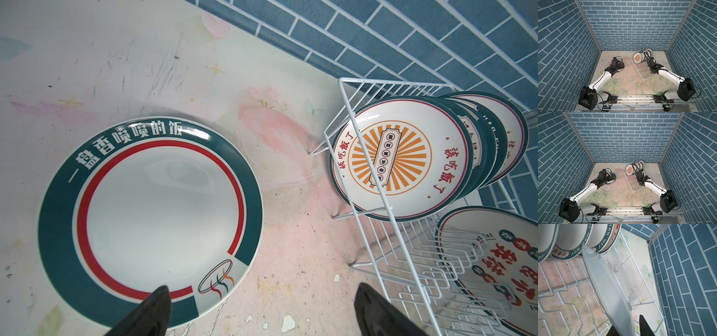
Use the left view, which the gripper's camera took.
**Question:** Quick sanity check: is the sunburst plate at (399,157) closer than 0.61 m to the end effector tips?
**Answer:** yes

